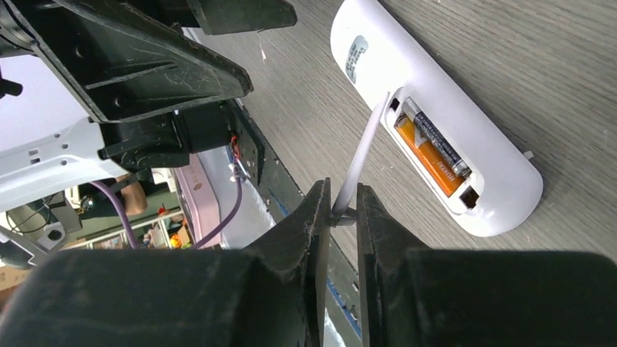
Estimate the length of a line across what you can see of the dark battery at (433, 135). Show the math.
Actual size ≈ 4.4 cm
Opposite edges: (404, 101), (467, 175)
Apparent size = sqrt((467 - 404)^2 + (175 - 101)^2) = 97 px
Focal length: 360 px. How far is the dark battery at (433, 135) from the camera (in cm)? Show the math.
Distance from the camera = focal length * actual size / apparent size = 360 * 4.4 / 97 = 16.3 cm
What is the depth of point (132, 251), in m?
0.03
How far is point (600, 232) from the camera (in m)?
0.13
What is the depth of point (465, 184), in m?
0.15
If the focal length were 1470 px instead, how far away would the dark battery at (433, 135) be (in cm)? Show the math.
Distance from the camera = focal length * actual size / apparent size = 1470 * 4.4 / 97 = 66.7 cm
